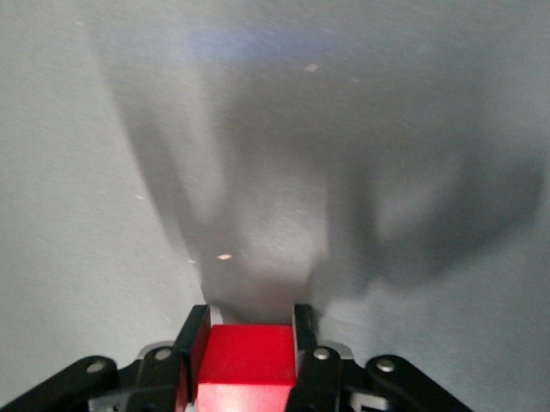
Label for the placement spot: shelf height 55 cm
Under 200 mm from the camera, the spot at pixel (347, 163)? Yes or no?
Yes
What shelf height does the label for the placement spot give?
The label gives a shelf height of 55 cm.
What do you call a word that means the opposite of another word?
A word that means the opposite of another is called an antonym.
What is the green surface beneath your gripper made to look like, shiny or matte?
The surface is grey, not green.
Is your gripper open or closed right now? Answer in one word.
Open
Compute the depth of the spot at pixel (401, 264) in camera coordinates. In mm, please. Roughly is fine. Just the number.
133
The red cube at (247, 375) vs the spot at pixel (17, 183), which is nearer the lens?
red cube at (247, 375)
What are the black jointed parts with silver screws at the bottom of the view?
The gripper's fingers
